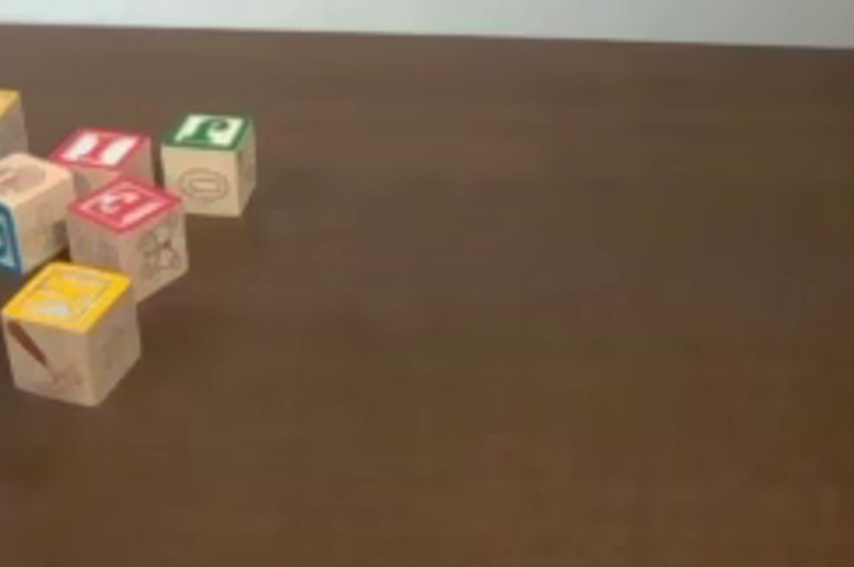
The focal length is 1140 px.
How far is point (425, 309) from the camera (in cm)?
41.0
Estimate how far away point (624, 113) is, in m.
0.56
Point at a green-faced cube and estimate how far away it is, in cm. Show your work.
Location: (208, 152)
Endpoints: (208, 117), (208, 215)
Span in the image = 215 - 117 = 98 px
Real span ≈ 3.9 cm
Depth = focal length × real span / span in the image = 1140 × 3.9 / 98 = 45.4 cm
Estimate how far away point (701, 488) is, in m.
0.34
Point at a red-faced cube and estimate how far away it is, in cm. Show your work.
Location: (131, 236)
Endpoints: (79, 202), (187, 266)
Span in the image = √((187 - 79)² + (266 - 202)²) = 126 px
Real span ≈ 4.5 cm
Depth = focal length × real span / span in the image = 1140 × 4.5 / 126 = 40.7 cm
